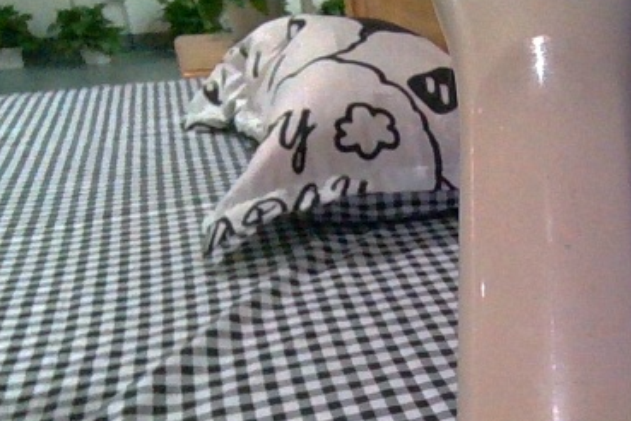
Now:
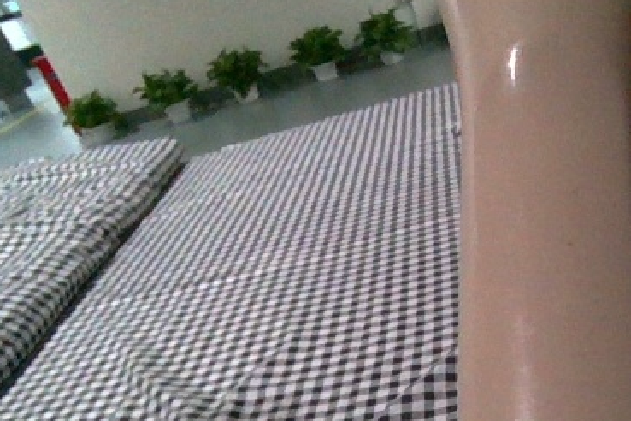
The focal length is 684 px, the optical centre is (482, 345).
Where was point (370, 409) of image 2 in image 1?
[77, 409]
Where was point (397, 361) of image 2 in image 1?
[115, 355]
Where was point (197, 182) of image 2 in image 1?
out of view
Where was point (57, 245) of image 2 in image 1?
out of view
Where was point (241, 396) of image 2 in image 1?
out of view
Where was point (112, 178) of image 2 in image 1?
out of view
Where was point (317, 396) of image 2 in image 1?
out of view
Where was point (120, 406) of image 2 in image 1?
out of view
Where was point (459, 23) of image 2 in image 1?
moved
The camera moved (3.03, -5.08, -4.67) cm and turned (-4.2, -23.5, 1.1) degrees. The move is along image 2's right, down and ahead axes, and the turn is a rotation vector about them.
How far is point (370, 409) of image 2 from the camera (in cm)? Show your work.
Same point in image 1: (77, 409)
Lens distortion: small
Without the rotation = (77, 409) rotated by (4.2, 23.5, -1.1) degrees = (398, 357)
Shift in y = 357 - 409 = -52 px
Pixels from centre = 357 - 345 = 12 px
Depth = (focal length * move down - pixels from centre * move ahead) / shift = (684 * (-5.08) - 12 * (-4.67)) / (-52) = (-3474.72 - (-56.04)) / (-52) = -3418.68 / (-52) = 65.7 cm
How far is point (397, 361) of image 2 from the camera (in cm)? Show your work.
Same point in image 1: (115, 355)
Lens distortion: small
Without the rotation = (115, 355) rotated by (4.2, 23.5, -1.1) degrees = (425, 310)
Shift in y = 310 - 361 = -51 px
Pixels from centre = 310 - 345 = -35 px
Depth = (focal length * move down - pixels from centre * move ahead) / shift = (684 * (-5.08) - (-35) * (-4.67)) / (-51) = (-3474.72 - 163.45) / (-51) = -3638.17 / (-51) = 71.3 cm
